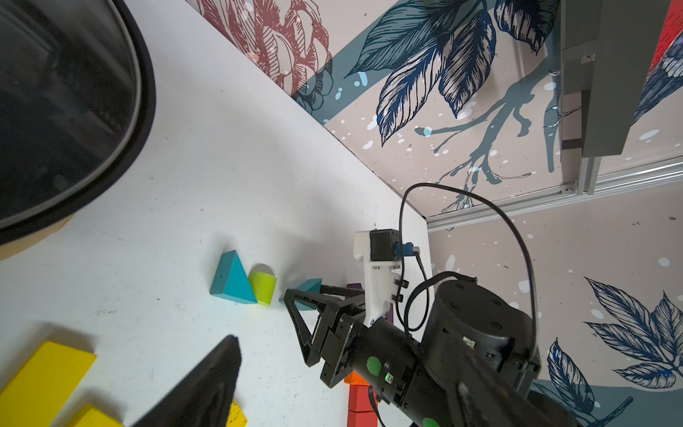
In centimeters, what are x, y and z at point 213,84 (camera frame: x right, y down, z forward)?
(-16.0, -14.7, 30.3)

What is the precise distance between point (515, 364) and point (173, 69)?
399 mm

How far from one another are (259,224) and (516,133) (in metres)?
0.56

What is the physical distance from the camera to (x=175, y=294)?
22.1cm

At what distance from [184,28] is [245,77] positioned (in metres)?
0.08

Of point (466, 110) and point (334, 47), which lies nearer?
point (334, 47)

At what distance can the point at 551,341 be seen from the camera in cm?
57.5

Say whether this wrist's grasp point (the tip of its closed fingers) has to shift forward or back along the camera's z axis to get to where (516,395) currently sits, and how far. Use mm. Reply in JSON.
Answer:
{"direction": "back", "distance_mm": 31}

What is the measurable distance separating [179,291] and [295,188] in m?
0.20

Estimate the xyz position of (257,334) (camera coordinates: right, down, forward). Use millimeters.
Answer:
(-94, 133, 270)

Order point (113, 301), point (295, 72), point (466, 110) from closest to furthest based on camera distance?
point (113, 301)
point (295, 72)
point (466, 110)

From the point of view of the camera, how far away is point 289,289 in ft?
0.94

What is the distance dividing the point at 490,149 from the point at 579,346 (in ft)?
1.52

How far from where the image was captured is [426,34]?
0.36 m

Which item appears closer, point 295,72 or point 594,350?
point 295,72

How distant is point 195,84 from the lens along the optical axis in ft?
0.93

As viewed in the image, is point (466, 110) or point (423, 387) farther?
point (466, 110)

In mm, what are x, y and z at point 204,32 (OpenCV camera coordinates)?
(-176, -213, 310)

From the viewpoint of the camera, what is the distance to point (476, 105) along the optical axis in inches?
18.44

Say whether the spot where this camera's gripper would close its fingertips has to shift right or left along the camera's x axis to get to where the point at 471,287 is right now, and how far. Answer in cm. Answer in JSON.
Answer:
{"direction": "right", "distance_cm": 10.9}

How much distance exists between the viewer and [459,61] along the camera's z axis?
15.63 inches

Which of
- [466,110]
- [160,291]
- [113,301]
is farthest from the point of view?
[466,110]

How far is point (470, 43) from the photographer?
37.3 centimetres

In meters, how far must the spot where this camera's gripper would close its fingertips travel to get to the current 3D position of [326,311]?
0.15

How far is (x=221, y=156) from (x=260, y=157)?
0.184ft

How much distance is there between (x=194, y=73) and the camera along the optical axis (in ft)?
0.94

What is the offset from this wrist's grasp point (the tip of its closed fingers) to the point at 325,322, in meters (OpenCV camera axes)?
(-0.014, 0.054, 0.139)
